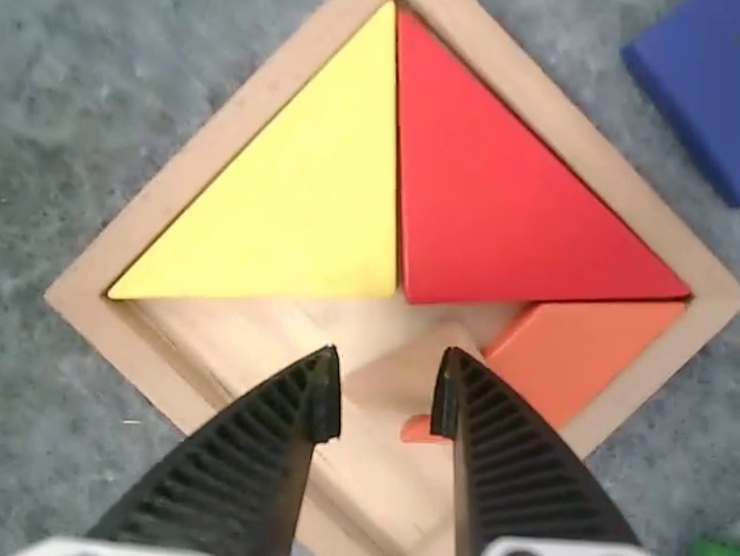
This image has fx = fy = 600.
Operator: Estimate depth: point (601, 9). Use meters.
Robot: About 0.144 meters
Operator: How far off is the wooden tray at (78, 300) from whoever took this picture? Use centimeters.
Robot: About 14.9 centimeters
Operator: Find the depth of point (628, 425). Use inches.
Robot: About 6.3 inches
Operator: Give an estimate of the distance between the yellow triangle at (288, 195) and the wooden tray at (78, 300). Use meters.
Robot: About 0.059 meters
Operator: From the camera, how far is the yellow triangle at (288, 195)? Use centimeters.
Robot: About 14.5 centimeters
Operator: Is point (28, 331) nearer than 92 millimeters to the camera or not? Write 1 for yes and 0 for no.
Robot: 0
